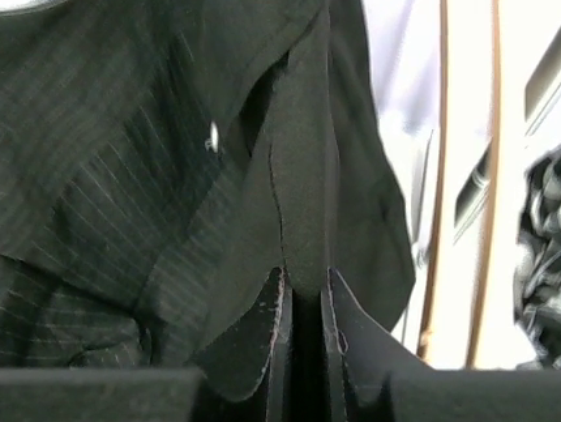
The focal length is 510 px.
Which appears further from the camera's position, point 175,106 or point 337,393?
point 175,106

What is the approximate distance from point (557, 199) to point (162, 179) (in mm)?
406

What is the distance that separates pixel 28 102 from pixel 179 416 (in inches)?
10.95

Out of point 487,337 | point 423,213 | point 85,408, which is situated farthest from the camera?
point 423,213

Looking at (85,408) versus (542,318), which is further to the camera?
(542,318)

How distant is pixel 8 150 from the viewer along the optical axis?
280 mm

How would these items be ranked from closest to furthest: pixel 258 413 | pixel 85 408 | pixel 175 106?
pixel 85 408 < pixel 258 413 < pixel 175 106

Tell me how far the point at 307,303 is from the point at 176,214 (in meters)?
0.395

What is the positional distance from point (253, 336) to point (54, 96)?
24.6 cm

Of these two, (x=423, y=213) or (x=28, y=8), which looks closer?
(x=28, y=8)

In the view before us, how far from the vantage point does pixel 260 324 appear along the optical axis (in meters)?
0.097

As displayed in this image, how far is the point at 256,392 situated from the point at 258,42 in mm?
123

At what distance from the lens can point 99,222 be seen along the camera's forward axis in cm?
39.3

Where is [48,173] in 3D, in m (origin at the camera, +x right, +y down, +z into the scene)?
(-0.139, -0.023, 0.315)

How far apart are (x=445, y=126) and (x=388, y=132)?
0.391 meters

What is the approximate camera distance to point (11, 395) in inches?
1.35

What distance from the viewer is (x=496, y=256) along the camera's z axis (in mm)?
200

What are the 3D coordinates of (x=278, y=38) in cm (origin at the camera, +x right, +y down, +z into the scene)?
(0.0, -5.2, 15.5)

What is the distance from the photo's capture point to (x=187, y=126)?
1.439ft

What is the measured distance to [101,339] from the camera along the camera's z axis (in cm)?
43.3

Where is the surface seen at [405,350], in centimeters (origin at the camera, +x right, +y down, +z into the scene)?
(2.1, 2.3, 8.4)

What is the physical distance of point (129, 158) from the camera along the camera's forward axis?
38.1 centimetres

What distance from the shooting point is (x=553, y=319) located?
0.502 meters
